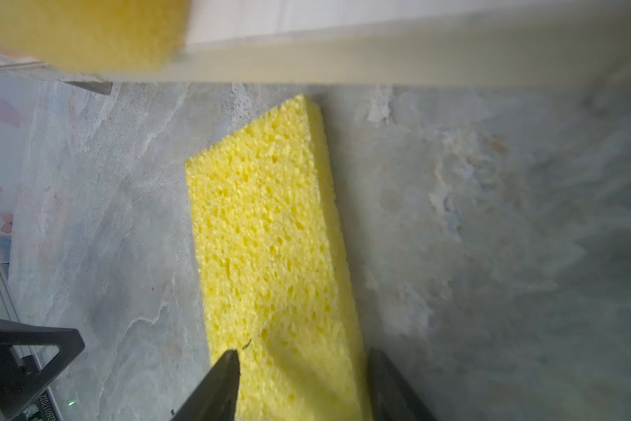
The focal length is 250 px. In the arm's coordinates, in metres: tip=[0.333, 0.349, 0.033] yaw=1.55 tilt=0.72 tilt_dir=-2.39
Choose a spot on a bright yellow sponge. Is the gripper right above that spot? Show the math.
Bright yellow sponge: pixel (270, 247)
Where the gripper would land: (300, 364)
Error right in the picture ≈ -0.014 m
Error up in the picture ≈ 0.042 m
Picture right, in the arm's axes = (cos(yaw), sin(yaw)) = (cos(1.55), sin(1.55)) = (0.021, 1.000)
Picture up, in the arm's axes = (-sin(yaw), cos(yaw)) = (-1.000, 0.021)
Move = error right × picture right + error up × picture up = -0.014 × (0.021, 1.000) + 0.042 × (-1.000, 0.021) = (-0.042, -0.013) m
Goal = tip + move = (0.333, 0.349) + (-0.042, -0.013) = (0.291, 0.336) m
Length of the move = √((-0.042)² + (-0.013)²) = 0.044 m
Lined up (within 0.02 m)? 0.044 ≥ 0.02, so no
